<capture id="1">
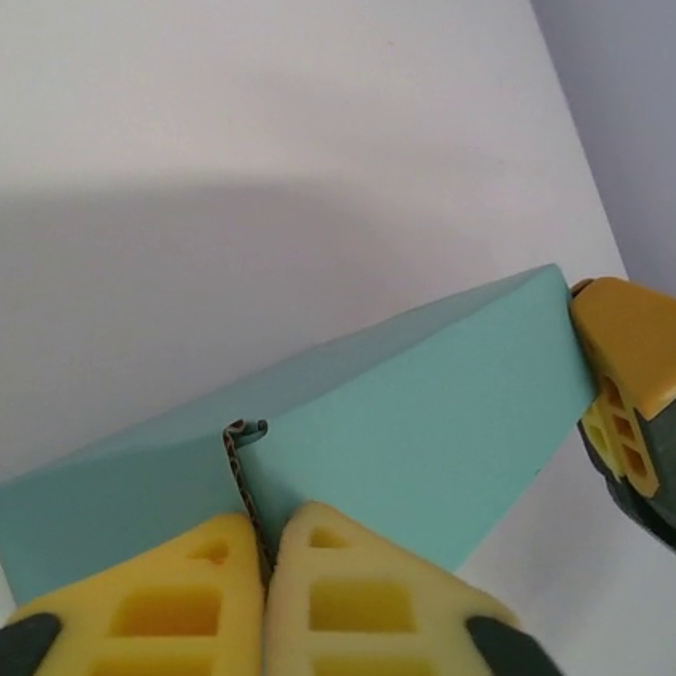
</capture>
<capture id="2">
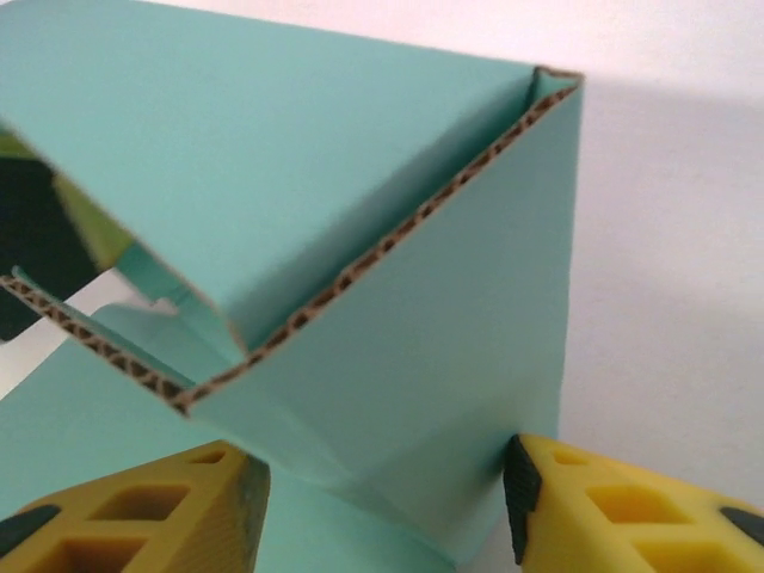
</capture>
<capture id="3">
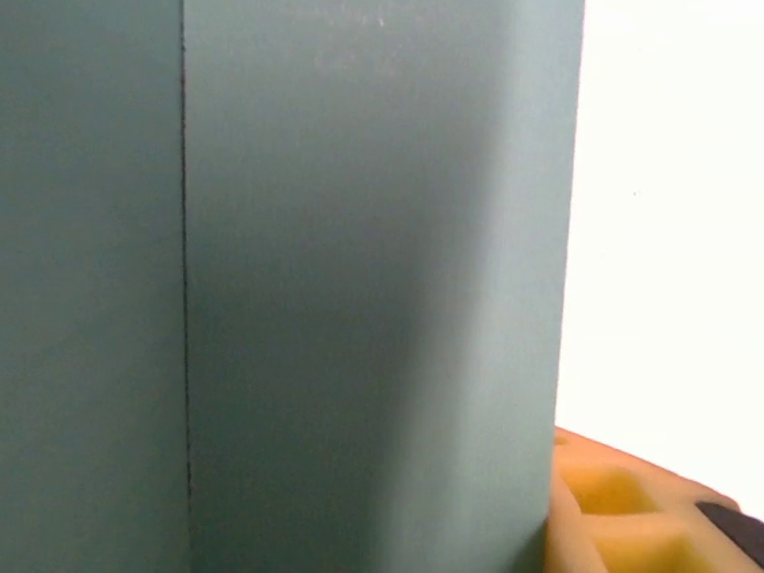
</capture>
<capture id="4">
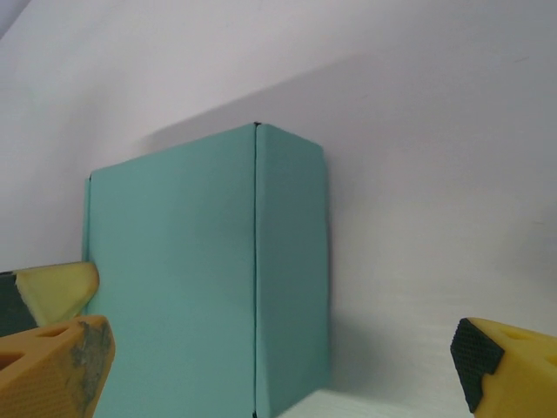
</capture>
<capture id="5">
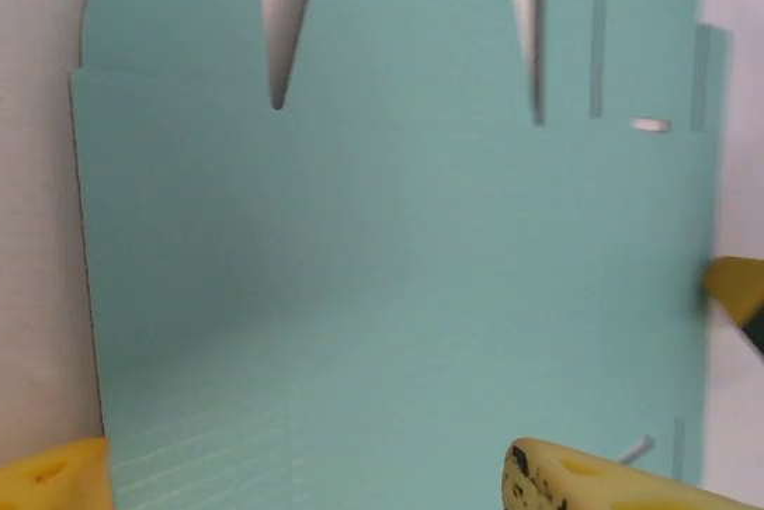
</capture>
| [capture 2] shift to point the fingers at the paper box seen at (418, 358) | Right 0.003 meters, up 0.038 meters |
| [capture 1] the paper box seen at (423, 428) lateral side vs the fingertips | Right |
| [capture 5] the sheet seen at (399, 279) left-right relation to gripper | Right |
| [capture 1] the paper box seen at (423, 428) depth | 0.122 meters |
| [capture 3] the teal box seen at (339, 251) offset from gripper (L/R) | Left 0.004 meters |
